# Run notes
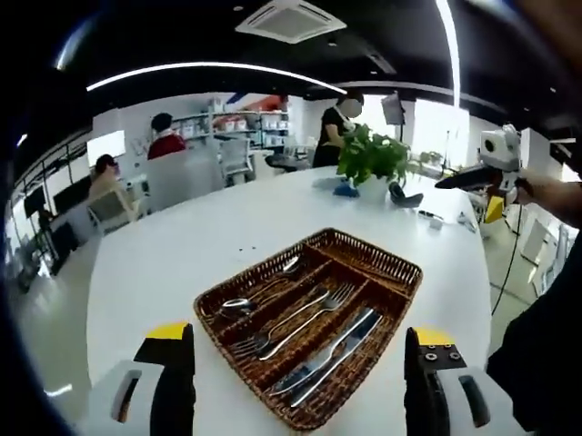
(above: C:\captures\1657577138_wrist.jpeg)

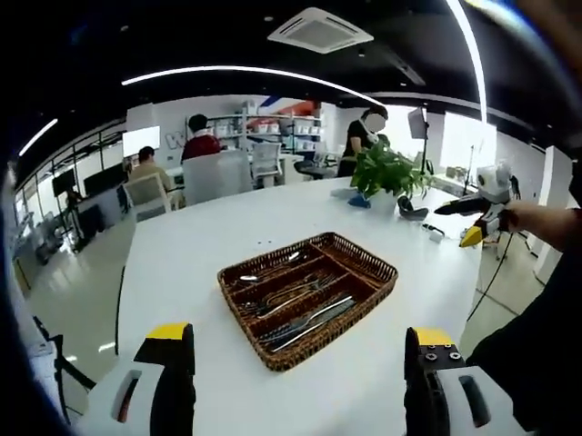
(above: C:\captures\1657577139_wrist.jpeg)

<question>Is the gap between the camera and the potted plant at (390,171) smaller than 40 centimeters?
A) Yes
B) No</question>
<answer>B)</answer>
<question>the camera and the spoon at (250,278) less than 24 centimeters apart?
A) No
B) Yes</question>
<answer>A)</answer>
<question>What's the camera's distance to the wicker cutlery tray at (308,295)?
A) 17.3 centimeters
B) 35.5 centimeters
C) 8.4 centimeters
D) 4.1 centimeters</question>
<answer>B)</answer>
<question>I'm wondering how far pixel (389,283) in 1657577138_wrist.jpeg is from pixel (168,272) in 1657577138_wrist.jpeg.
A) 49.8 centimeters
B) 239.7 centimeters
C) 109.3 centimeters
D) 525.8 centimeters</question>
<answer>A)</answer>
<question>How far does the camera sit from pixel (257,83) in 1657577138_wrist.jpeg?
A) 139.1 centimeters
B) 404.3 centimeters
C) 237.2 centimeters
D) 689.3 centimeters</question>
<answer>B)</answer>
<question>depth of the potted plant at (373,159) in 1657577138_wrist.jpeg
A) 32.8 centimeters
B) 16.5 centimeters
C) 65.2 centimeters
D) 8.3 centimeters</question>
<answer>C)</answer>
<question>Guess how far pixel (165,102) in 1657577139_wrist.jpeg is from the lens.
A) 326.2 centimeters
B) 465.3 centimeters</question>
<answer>A)</answer>
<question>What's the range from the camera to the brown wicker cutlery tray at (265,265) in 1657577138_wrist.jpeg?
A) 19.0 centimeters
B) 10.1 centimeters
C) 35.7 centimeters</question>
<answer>C)</answer>
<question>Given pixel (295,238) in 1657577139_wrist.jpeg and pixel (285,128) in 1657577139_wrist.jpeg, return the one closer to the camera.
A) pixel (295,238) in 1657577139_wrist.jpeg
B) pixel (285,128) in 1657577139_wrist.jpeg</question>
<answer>A)</answer>
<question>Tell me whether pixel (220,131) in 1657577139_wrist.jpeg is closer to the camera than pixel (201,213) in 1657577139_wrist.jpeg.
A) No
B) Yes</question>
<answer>A)</answer>
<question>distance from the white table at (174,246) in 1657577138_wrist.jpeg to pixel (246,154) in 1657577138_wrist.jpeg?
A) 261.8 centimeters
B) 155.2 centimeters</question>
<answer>A)</answer>
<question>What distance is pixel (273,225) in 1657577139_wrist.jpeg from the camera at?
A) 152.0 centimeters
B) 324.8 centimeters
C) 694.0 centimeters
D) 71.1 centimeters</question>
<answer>D)</answer>
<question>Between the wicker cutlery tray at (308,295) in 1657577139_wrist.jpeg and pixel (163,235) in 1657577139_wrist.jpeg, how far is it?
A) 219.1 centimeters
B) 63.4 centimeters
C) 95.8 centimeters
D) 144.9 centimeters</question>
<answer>B)</answer>
